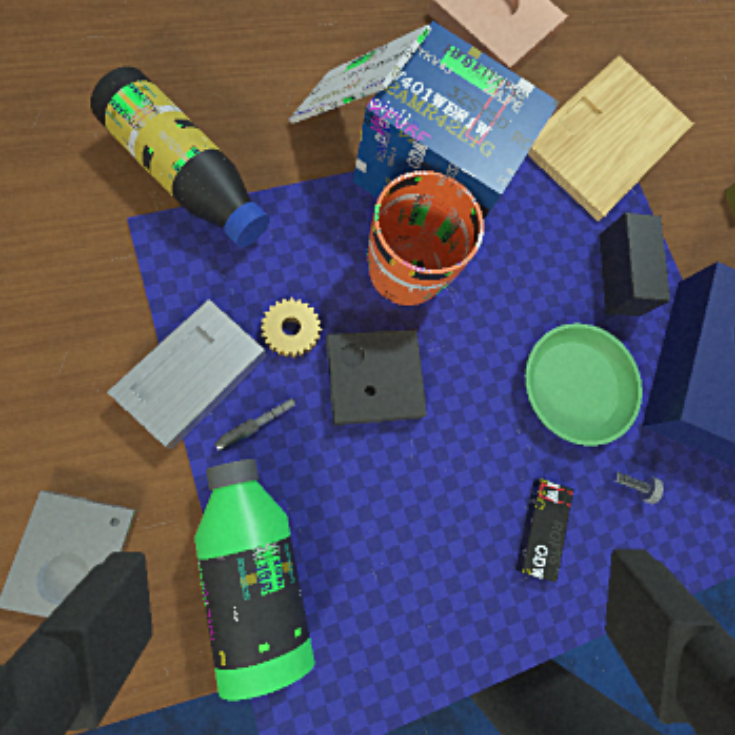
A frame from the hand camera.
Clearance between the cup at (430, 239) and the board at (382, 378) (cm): 2
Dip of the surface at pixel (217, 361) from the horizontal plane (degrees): 1
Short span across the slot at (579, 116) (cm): 2
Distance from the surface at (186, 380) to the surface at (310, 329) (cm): 9
